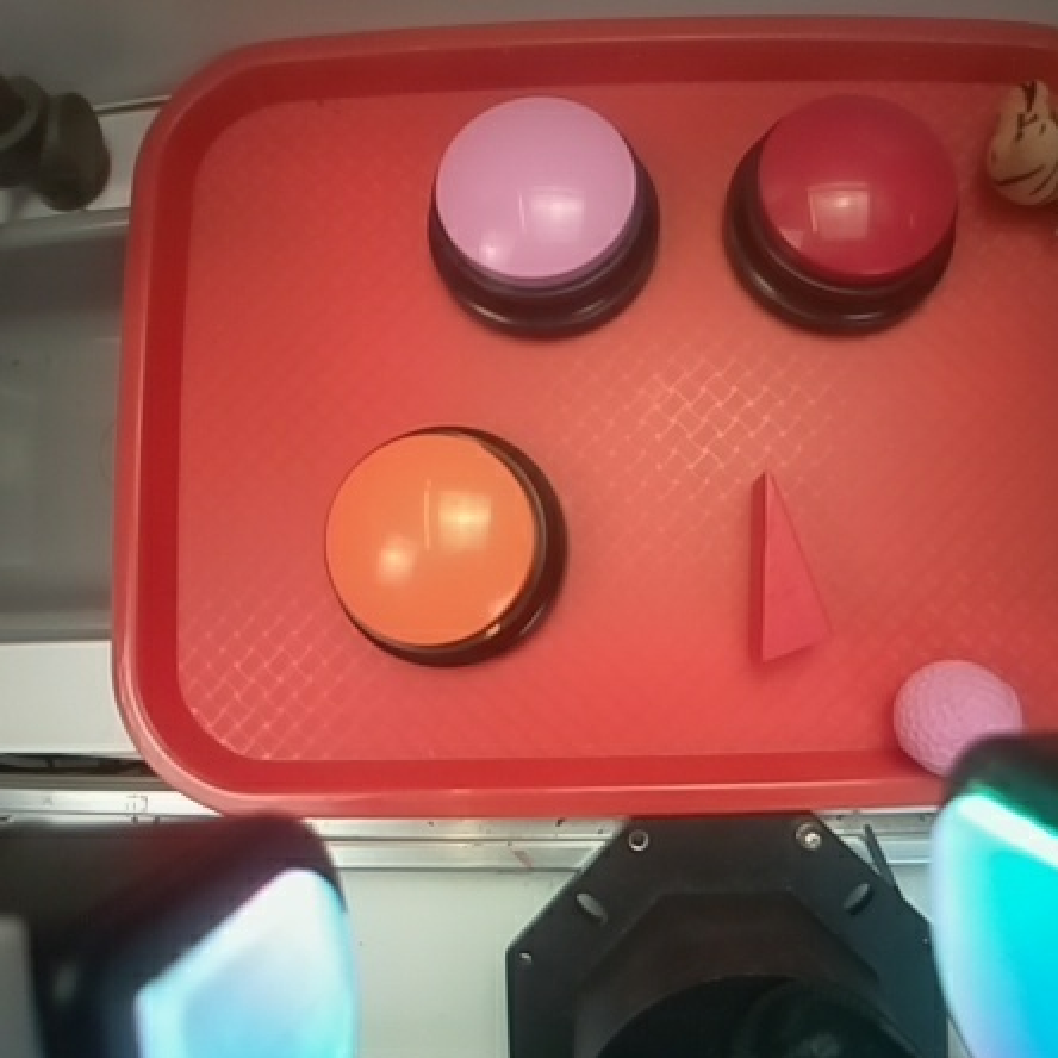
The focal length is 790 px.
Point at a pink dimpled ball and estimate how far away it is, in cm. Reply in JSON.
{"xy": [956, 711], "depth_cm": 27.1}
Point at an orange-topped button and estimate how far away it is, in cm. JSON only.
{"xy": [439, 542], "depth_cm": 25.9}
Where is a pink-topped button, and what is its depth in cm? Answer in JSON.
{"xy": [539, 208], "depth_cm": 27.0}
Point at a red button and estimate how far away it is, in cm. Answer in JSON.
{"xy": [839, 203], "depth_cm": 26.7}
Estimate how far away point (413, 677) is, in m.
0.291
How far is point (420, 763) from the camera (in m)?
0.289
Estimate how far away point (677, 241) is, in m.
0.300
